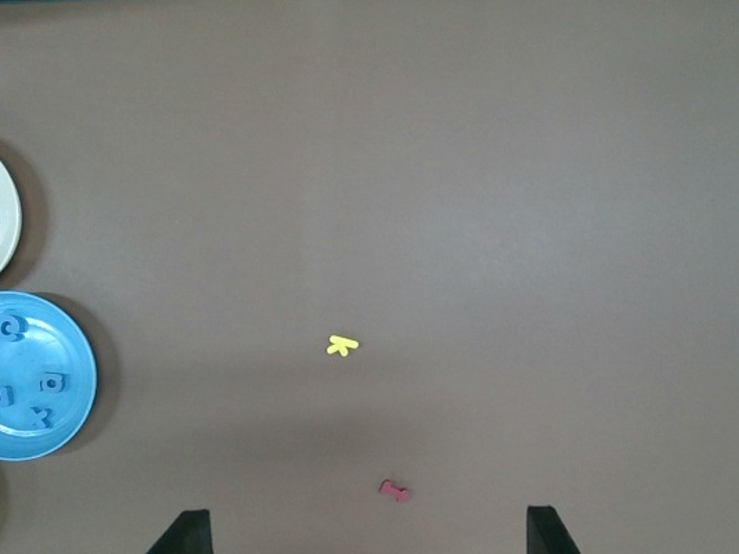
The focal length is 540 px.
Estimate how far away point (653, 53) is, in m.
0.604
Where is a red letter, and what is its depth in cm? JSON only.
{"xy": [397, 493], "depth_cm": 63.8}
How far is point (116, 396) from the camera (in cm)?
64.3
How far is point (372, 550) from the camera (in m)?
0.648
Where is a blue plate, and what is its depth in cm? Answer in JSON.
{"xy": [68, 351], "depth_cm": 63.3}
